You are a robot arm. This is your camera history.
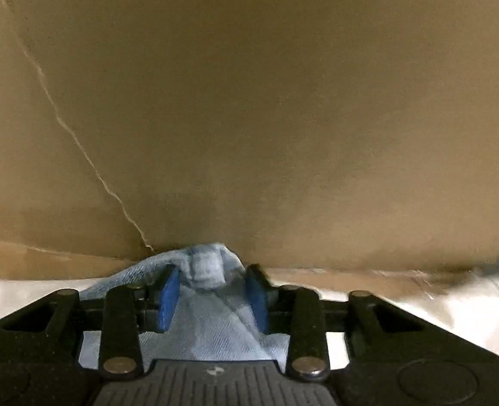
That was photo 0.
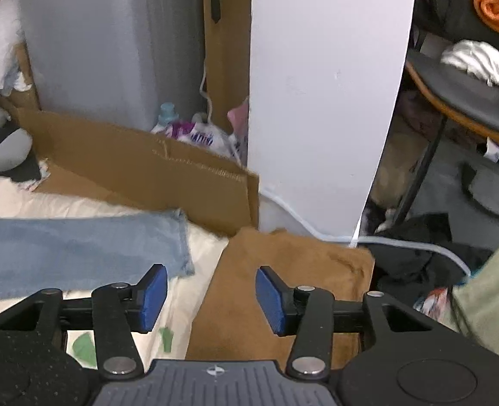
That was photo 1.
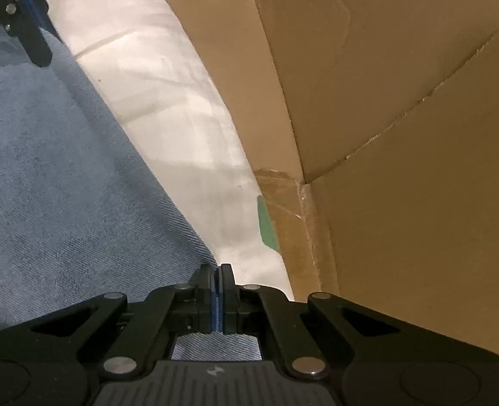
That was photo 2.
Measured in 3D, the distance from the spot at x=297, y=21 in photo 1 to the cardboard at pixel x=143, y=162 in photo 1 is 18.8 inches.
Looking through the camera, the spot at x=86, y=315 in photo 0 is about 3.1 inches away.
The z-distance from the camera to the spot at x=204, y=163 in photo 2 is 7.9 inches.
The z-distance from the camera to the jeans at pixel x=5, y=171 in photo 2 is 4.6 inches.
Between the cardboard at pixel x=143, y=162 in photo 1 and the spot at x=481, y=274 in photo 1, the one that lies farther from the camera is the cardboard at pixel x=143, y=162 in photo 1.
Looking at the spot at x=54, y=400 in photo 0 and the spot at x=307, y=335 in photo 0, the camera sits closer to the spot at x=54, y=400 in photo 0.
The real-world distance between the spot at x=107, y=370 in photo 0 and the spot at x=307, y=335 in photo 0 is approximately 1.7 inches.
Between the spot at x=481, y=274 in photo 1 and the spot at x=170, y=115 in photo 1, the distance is 27.5 inches.
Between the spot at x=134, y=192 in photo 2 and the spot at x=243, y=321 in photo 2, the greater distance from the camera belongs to the spot at x=134, y=192 in photo 2.
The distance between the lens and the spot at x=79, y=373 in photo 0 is 1.9 inches.
